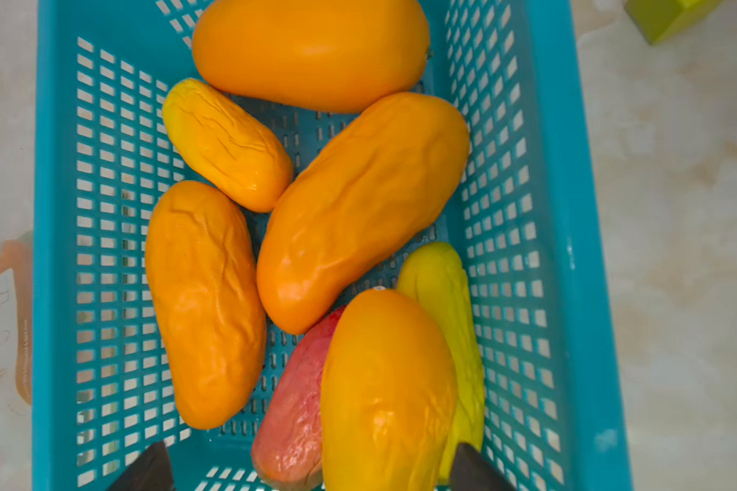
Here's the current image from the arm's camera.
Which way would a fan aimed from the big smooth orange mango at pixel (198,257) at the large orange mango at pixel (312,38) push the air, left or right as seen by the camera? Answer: right
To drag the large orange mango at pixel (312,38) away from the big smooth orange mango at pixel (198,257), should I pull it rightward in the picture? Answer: yes
